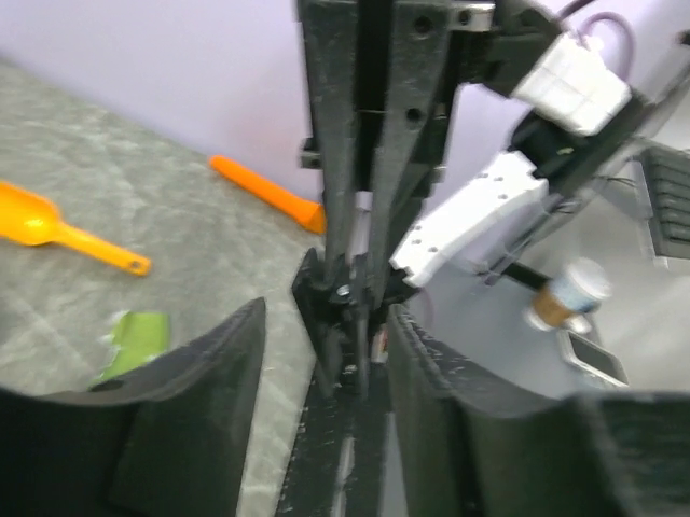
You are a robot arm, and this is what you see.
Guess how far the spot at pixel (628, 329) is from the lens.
about 917 millimetres
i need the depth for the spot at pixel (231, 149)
about 804 millimetres
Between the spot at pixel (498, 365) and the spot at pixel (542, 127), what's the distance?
about 408 millimetres
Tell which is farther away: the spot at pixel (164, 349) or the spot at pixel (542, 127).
the spot at pixel (542, 127)
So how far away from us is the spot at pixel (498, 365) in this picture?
about 708 millimetres
